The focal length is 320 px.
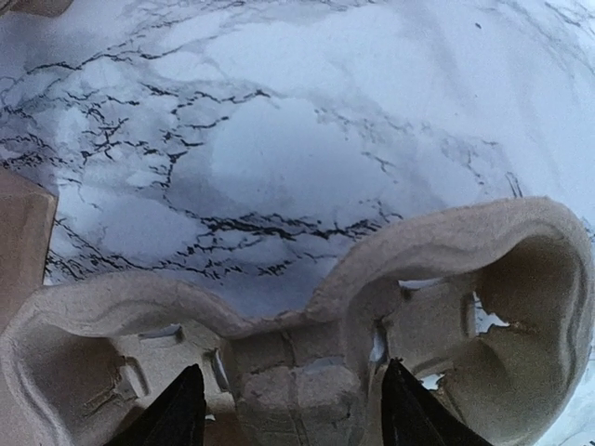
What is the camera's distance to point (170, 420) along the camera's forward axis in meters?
0.065

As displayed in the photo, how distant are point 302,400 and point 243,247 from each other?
6.2 centimetres

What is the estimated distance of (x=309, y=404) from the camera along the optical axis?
68mm

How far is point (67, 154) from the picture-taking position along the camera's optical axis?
11.2cm

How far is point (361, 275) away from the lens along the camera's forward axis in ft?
0.228

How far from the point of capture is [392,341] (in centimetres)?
10.7

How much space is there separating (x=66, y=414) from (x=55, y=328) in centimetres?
3.6

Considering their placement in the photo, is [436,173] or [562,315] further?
[436,173]

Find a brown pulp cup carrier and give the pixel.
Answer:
(306, 308)

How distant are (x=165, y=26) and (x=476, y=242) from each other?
0.135 metres

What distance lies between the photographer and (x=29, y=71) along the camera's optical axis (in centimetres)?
10.8

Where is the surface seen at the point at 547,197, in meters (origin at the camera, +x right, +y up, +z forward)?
(0.119, 0.010, 0.115)

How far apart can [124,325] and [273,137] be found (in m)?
0.079

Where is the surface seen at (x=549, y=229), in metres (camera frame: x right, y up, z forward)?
(0.074, -0.003, 0.070)

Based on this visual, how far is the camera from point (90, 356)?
0.336 feet

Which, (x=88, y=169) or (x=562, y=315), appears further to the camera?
(x=88, y=169)

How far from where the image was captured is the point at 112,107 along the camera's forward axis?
0.111m
